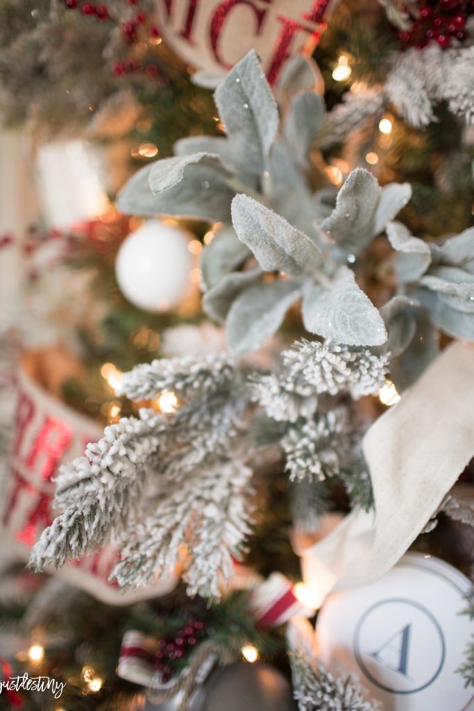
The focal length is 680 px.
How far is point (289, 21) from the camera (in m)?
0.47
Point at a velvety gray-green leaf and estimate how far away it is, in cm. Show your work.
Position in the image: (248, 112)
Edges: (243, 57), (255, 172)
Size in the image = √((255 − 243)² + (172 − 57)²) = 116 px
Physical size ≈ 7.2 cm
Distance = focal length × physical size ÷ size in the image = 680 × 7.2 ÷ 116 = 42.2 cm
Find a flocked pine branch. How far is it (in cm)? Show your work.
Position in the image: (99, 491)
Edges: (38, 569), (155, 413)
Size in the image = √((155 − 38)² + (569 − 413)²) = 195 px
Physical size ≈ 11.3 cm
Distance = focal length × physical size ÷ size in the image = 680 × 11.3 ÷ 195 = 39.4 cm
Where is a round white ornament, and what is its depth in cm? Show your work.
Position in the image: (154, 266)
Edges: (147, 310), (162, 222)
Size in the image = √((162 − 147)² + (310 − 222)²) = 89 px
Physical size ≈ 7.7 cm
Distance = focal length × physical size ÷ size in the image = 680 × 7.7 ÷ 89 = 58.8 cm
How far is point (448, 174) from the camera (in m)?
0.52
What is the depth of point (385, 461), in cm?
42.2
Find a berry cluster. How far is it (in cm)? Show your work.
Position in the image: (177, 648)
Edges: (158, 671), (200, 620)
Size in the image = √((200 − 158)² + (671 − 620)²) = 66 px
Physical size ≈ 4.9 cm
Distance = focal length × physical size ÷ size in the image = 680 × 4.9 ÷ 66 = 50.5 cm
